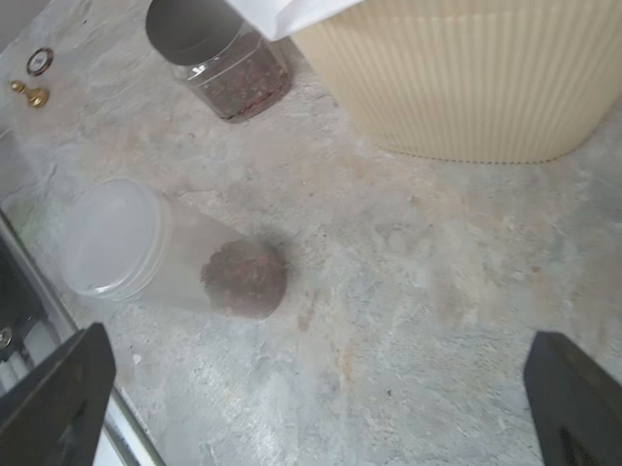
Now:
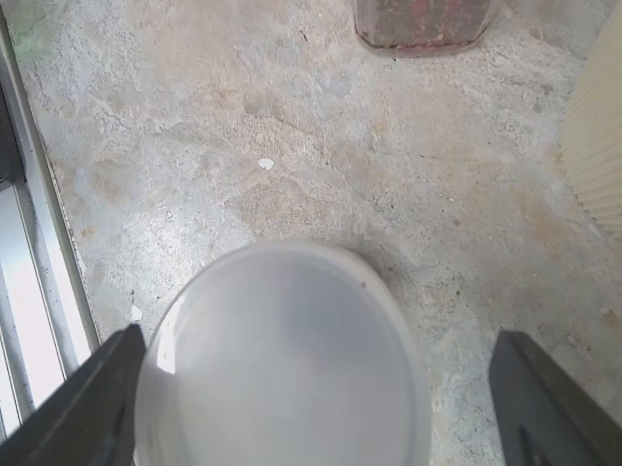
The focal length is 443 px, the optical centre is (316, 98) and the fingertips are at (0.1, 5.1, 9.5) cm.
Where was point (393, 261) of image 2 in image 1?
[281, 238]
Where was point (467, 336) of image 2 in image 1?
[337, 258]
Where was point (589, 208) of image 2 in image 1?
[379, 144]
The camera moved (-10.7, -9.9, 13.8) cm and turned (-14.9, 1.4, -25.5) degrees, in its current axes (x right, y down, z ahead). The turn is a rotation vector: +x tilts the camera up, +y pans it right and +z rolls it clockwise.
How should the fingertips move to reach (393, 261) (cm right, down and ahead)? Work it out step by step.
Same point in image 1: (281, 238)
Lens distortion: small
Without the rotation = (281, 238) rotated by (14.9, -1.4, 25.5) degrees = (242, 93)
Disparity in y = 93 − 261 = -168 px
Pixels from centre = 93 − 98 = -5 px
Depth = (focal length × move down − pixels from centre × move ahead) ÷ disparity = (443 × (-9.9) − (-5) × 13.8) ÷ (-168) = (-4385.7 − (-69)) ÷ (-168) = -4316.7 ÷ (-168) = 25.7 cm
Right of the camera ≈ 4.5 cm
Down from the camera ≈ 8.8 cm
From the fingertips = (right, down, depth) − fingertips = (4.5, 8.8, 25.7) − (0.1, 5.1, 9.5) = (4.4, 3.7, 16.2) cm
Would the fingertips close on that exact spot? no
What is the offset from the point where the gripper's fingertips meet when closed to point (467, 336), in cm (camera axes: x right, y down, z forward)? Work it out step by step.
Same point in image 1: (337, 258)
Lens distortion: small
Without the rotation = (337, 258) rotated by (14.9, -1.4, 25.5) degrees = (283, 132)
Disparity in y = 132 − 336 = -204 px
Pixels from centre = 132 − 98 = 34 px
Depth = (focal length × move down − pixels from centre × move ahead) ÷ disparity = (443 × (-9.9) − 34 × 13.8) ÷ (-204) = (-4385.7 − 469.2) ÷ (-204) = -4854.9 ÷ (-204) = 23.8 cm
Right of the camera ≈ 8.2 cm
Down from the camera ≈ 11.9 cm
From the fingertips = (right, down, depth) − fingertips = (8.2, 11.9, 23.8) − (0.1, 5.1, 9.5) = (8.1, 6.8, 14.3) cm
Would the fingertips close on that exact spot? no
